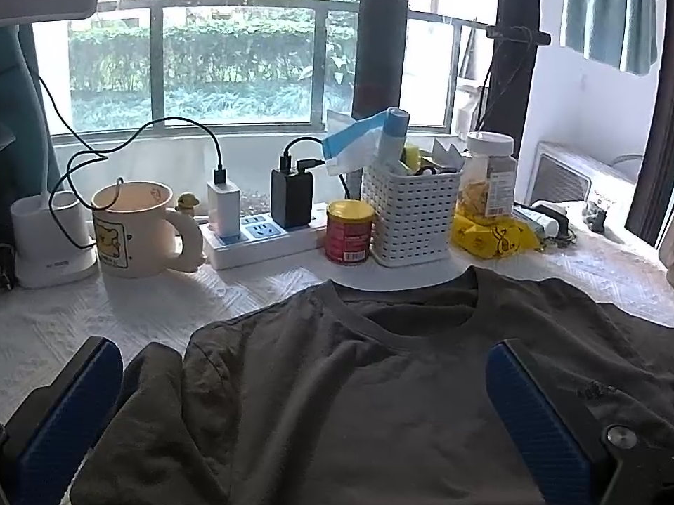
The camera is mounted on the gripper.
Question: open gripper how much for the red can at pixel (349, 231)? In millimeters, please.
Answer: 54

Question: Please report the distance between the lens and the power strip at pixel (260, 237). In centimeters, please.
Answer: 50.7

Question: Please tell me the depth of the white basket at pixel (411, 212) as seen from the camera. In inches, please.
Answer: 18.8

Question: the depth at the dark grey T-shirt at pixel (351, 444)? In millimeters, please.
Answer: 270

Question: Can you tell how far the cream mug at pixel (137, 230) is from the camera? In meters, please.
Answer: 0.435

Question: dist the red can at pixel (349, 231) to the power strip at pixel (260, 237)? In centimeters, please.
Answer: 10.5

